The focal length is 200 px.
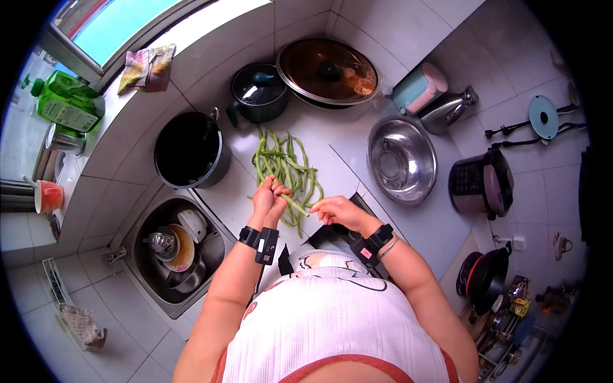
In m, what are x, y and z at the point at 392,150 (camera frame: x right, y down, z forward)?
(0.369, -0.175, 0.667)

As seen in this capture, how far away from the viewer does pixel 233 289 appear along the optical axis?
32.5 cm

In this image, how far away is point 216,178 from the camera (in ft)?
1.977

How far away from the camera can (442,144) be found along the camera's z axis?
25.95 inches

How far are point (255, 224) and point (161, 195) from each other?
0.447 meters

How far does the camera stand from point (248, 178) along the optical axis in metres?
0.616

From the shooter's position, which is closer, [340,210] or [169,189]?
[340,210]

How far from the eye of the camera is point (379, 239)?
0.371m

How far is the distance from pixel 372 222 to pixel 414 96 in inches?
20.80

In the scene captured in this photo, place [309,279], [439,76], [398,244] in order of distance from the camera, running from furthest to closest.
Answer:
1. [439,76]
2. [398,244]
3. [309,279]

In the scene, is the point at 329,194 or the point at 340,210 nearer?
the point at 340,210

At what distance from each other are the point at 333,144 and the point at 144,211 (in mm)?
740

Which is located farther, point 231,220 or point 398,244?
point 231,220

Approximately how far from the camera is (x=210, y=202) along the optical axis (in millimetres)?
619

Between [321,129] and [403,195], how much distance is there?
386mm

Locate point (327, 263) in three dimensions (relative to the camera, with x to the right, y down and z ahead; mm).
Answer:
(74, 154, 428)

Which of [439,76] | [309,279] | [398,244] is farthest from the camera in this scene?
[439,76]

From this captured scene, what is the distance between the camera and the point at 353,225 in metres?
0.418

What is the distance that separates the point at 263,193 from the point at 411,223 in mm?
570

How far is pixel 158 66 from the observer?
273mm

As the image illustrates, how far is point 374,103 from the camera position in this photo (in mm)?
567

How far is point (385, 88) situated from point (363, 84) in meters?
0.075

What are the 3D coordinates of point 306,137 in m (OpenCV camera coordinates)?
(0.035, -0.198, 0.636)
